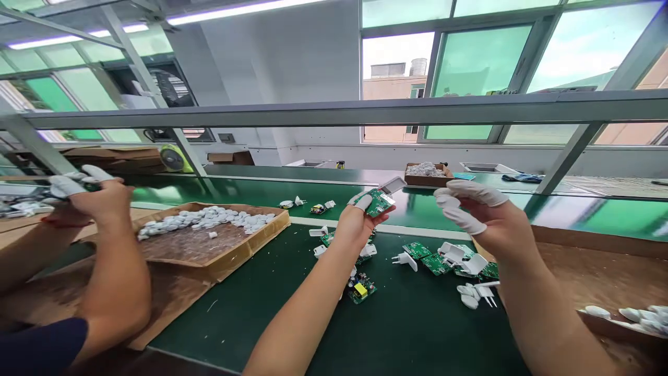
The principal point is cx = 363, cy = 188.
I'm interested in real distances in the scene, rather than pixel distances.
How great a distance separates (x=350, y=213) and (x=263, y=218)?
447 millimetres

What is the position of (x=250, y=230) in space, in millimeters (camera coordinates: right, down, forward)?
(-351, 175, 510)

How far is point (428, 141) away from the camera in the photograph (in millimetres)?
2302

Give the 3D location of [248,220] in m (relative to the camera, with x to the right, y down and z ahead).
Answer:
(-0.381, 0.145, 0.545)

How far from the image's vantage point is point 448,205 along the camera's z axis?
0.533 ft

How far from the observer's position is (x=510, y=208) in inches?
5.68

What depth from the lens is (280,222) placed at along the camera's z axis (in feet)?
1.622

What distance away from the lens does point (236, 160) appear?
2.758 meters

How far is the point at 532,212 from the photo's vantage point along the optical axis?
0.870 metres

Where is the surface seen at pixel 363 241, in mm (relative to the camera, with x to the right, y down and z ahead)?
(0, 102, 237)

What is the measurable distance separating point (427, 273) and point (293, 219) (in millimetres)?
459

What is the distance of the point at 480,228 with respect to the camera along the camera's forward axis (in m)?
0.149

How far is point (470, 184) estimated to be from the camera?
153 mm

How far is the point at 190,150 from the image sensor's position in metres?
1.111

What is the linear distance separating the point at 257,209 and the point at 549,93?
825mm
